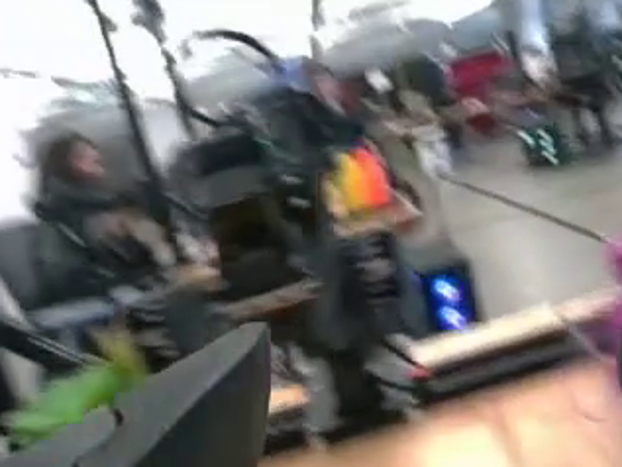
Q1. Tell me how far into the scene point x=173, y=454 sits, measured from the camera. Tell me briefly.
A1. Looks like 0.071 m.

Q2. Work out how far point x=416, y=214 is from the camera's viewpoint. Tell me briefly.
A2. About 1.883 m from the camera.

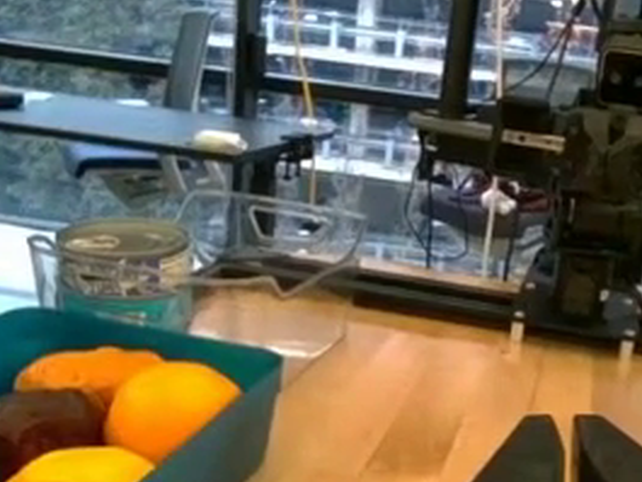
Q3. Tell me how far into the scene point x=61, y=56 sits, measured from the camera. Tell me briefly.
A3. Looks like 3.768 m.

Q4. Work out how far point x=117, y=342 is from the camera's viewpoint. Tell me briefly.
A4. About 0.539 m from the camera.

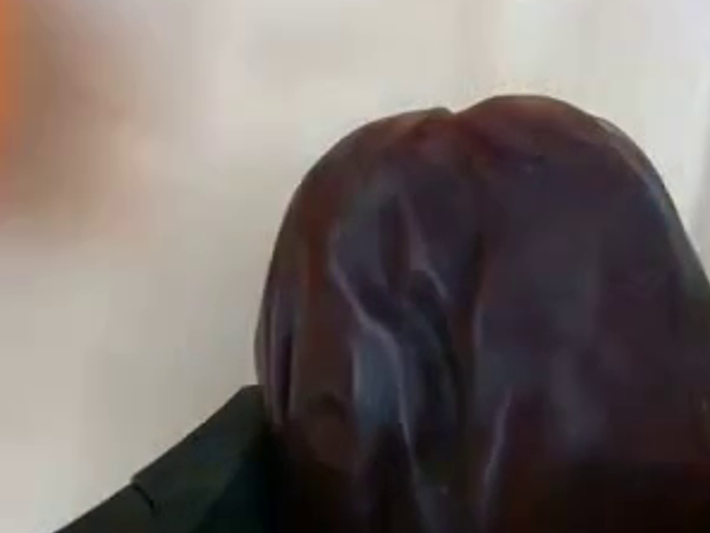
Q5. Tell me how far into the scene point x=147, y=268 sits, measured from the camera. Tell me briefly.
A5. Looks like 0.153 m.

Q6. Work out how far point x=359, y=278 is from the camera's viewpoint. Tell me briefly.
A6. About 0.081 m from the camera.

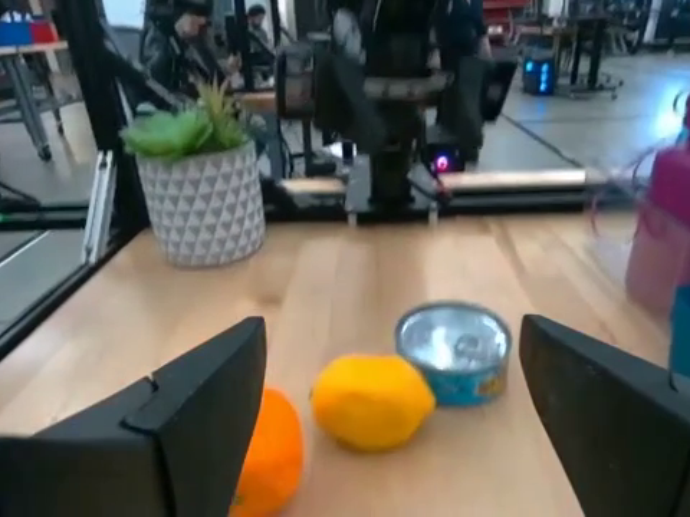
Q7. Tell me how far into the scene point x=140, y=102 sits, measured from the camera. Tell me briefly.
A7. Looks like 0.595 m.

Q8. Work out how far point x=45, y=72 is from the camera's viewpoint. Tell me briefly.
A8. About 4.668 m from the camera.

